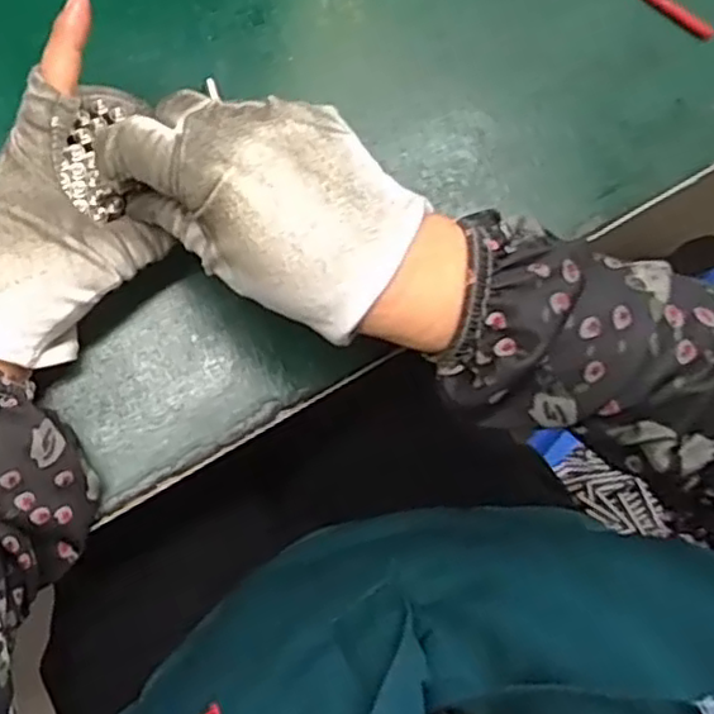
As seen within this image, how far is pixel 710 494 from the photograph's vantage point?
0.328m

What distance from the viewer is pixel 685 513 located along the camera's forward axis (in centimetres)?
35.3

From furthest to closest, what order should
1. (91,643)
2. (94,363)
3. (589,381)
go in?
(91,643), (94,363), (589,381)

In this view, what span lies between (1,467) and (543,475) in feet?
1.221

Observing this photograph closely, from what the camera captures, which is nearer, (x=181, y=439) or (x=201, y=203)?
(x=201, y=203)

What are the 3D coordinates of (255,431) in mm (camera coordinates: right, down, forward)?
(-48, 31, 354)

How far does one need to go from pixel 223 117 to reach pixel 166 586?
15.34 inches

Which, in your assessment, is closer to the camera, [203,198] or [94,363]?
[203,198]

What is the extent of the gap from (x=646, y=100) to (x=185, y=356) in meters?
0.276

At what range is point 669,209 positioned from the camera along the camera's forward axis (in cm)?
148.1

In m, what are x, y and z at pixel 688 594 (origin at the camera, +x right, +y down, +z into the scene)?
(0.094, 0.066, 0.274)

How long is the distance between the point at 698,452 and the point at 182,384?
0.650 ft

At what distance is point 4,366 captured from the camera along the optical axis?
0.285 meters

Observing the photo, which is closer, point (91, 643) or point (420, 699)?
point (420, 699)

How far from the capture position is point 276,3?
0.381m

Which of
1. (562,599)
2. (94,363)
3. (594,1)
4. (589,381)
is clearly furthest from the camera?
(594,1)

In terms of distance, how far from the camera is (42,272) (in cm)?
28.1

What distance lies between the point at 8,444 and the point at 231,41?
226 millimetres

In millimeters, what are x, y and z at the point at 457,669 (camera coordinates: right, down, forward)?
(24, 84, 251)

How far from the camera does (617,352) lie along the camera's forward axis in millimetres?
295

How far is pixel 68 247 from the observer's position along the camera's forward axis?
0.282 metres

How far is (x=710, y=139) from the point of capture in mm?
421

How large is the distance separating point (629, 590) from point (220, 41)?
0.944ft
